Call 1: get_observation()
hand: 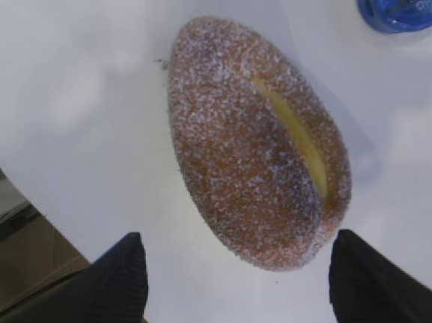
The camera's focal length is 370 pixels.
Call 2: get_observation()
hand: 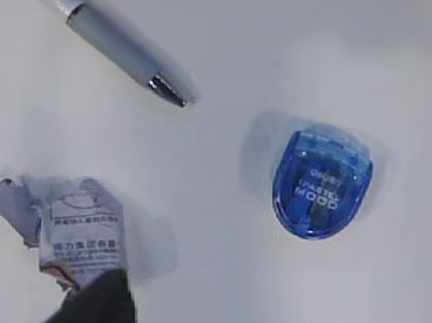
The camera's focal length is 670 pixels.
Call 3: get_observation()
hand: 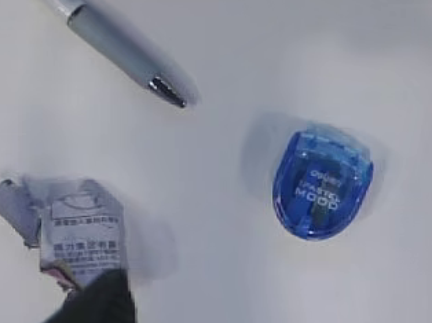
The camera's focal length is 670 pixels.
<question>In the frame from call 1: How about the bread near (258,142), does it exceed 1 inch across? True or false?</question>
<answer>True.</answer>
